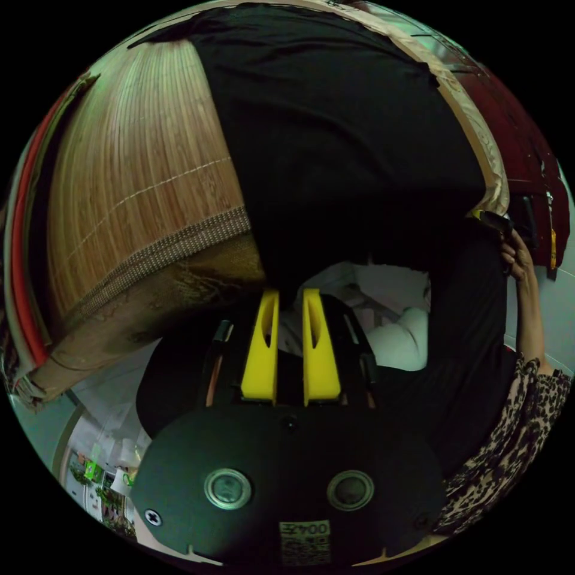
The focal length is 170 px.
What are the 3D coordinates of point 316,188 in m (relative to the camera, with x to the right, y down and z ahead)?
(0.018, -0.069, 0.099)

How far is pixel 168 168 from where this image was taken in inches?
2.81

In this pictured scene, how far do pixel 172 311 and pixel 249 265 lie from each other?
0.248 feet

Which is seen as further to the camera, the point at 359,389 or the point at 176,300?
the point at 176,300

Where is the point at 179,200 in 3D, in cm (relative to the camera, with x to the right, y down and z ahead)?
(-6.5, -5.4, 7.9)

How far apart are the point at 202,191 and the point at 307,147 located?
7.6 centimetres

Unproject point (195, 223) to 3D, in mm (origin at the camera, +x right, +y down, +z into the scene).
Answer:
(-54, -40, 85)

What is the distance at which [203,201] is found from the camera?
8.4 cm

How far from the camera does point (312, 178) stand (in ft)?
0.32

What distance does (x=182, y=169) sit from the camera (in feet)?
0.25

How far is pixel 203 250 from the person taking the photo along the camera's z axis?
0.304ft

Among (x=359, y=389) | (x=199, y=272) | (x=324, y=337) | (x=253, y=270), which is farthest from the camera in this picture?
(x=253, y=270)

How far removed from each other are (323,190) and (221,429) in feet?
0.44

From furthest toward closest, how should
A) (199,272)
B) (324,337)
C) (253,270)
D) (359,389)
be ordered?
(253,270) > (199,272) > (324,337) > (359,389)

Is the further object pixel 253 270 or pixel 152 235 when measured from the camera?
pixel 253 270

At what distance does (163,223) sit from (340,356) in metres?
0.12

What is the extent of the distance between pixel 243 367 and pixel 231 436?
31mm

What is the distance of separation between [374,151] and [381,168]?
1.7cm

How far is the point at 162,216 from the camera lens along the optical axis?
0.250ft

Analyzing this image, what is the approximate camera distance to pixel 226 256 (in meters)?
0.10

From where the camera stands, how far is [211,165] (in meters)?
0.08

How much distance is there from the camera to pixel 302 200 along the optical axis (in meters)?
0.10

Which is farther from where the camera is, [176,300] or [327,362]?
[176,300]
